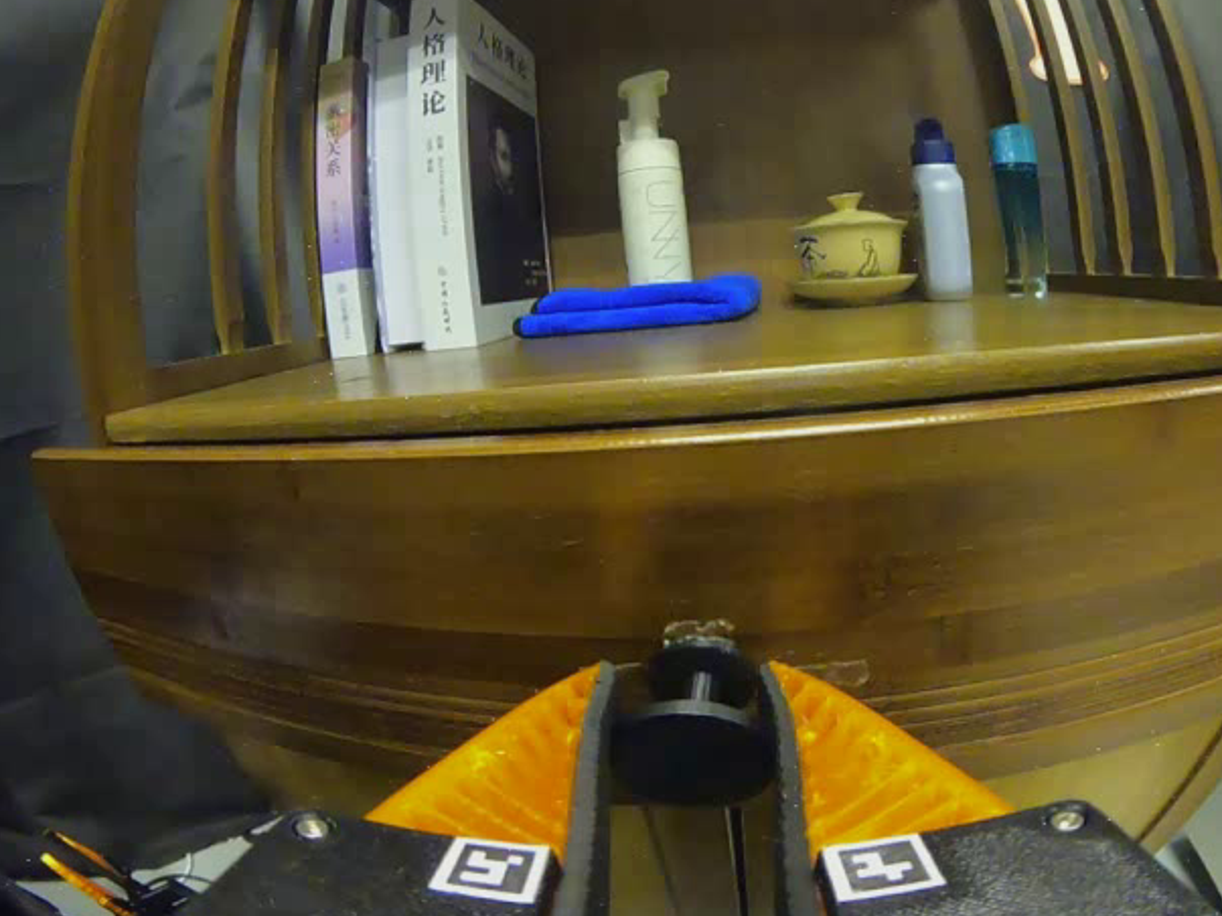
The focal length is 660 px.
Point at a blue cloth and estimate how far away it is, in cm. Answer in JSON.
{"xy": [669, 304], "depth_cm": 36.9}
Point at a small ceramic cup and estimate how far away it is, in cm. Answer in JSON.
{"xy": [839, 244], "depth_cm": 38.9}
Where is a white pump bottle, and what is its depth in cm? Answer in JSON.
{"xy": [651, 157], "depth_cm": 40.5}
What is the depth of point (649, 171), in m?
0.406
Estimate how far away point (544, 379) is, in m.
0.200
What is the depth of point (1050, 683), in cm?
14.7
